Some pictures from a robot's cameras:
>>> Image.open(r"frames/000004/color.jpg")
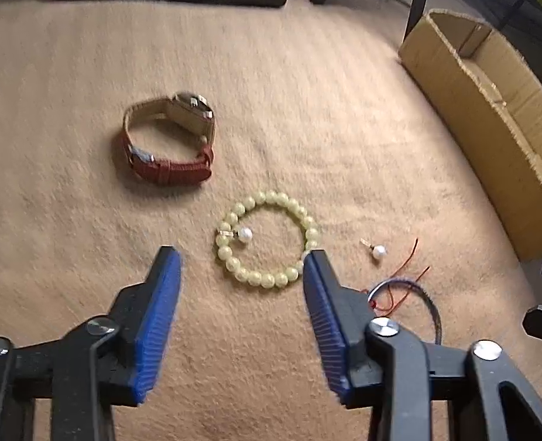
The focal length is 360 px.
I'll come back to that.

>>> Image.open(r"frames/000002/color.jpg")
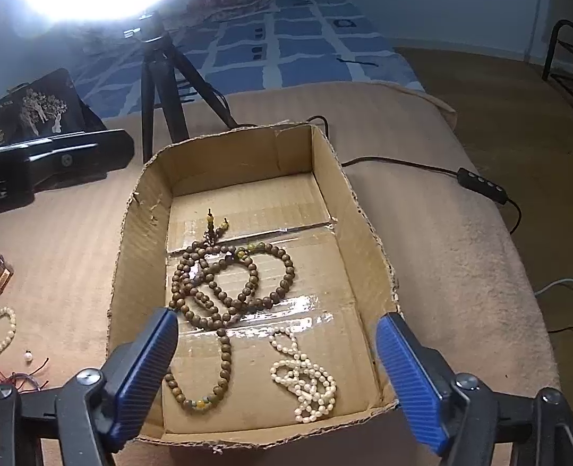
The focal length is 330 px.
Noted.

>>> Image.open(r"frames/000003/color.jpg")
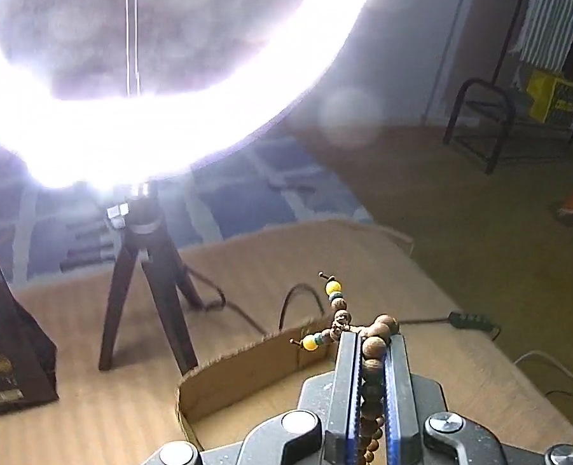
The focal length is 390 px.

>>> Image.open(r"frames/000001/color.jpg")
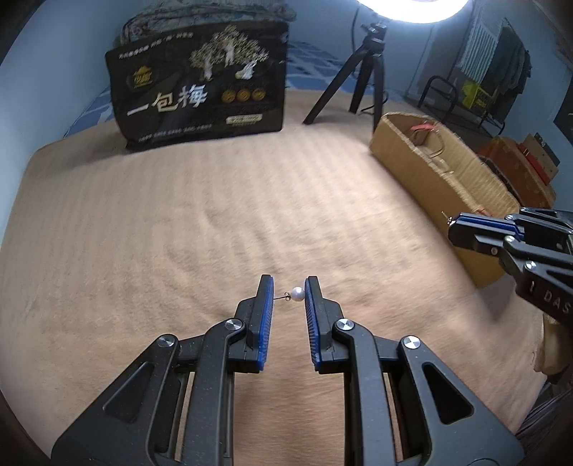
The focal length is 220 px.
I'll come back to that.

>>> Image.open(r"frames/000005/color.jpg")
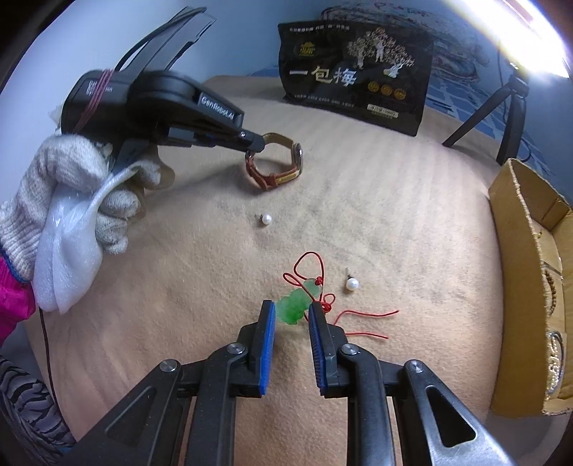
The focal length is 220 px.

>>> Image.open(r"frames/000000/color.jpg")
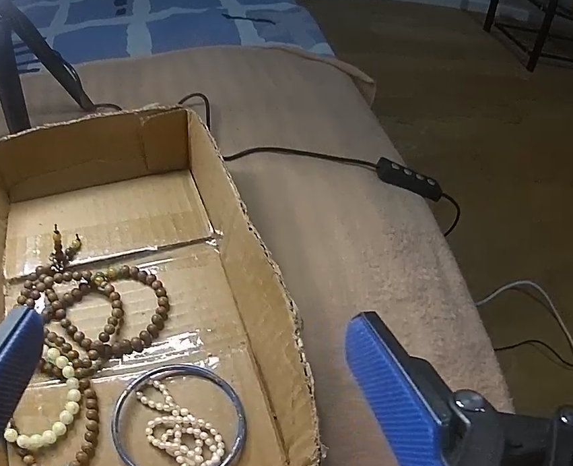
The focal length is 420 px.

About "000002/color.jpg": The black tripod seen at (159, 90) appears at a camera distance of 295 millimeters.
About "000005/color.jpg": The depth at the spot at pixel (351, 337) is 138 millimeters.
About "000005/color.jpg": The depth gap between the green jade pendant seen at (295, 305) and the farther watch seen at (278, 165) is 104 millimeters.
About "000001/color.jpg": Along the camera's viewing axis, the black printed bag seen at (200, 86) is 228 millimeters out.
